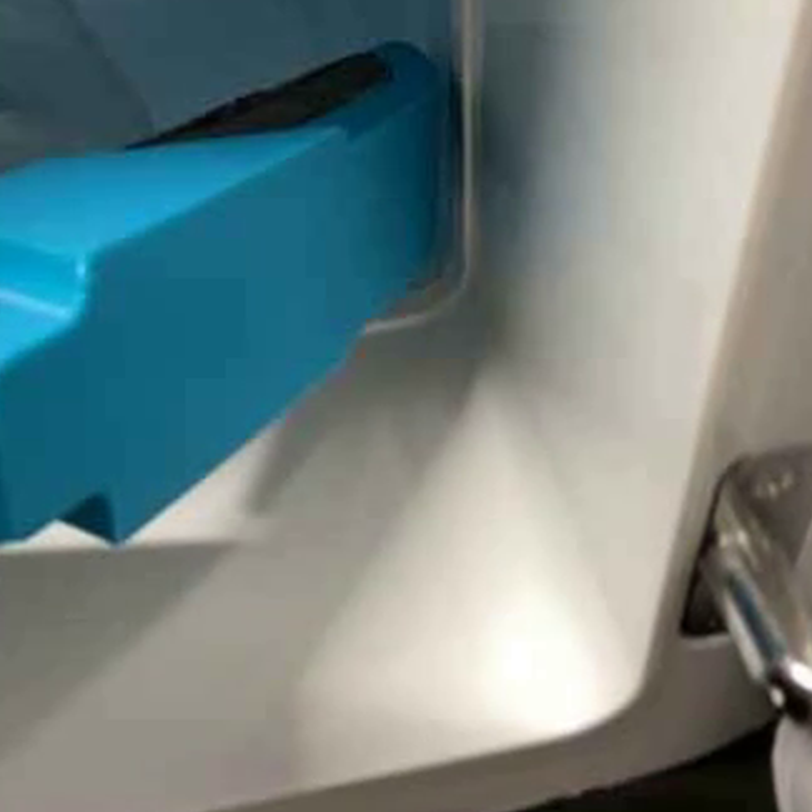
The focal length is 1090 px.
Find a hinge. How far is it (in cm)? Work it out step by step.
Location: (808, 667)
Endpoints: (737, 458), (809, 727)
Apparent size = √((809 − 737)² + (727 − 458)²) = 278 px
True size ≈ 2.9 cm
Depth = focal length × true size ÷ apparent size = 1090 × 2.9 ÷ 278 = 11.4 cm
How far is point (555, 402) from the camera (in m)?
0.15
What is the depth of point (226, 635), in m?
0.15
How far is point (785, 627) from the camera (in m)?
0.11
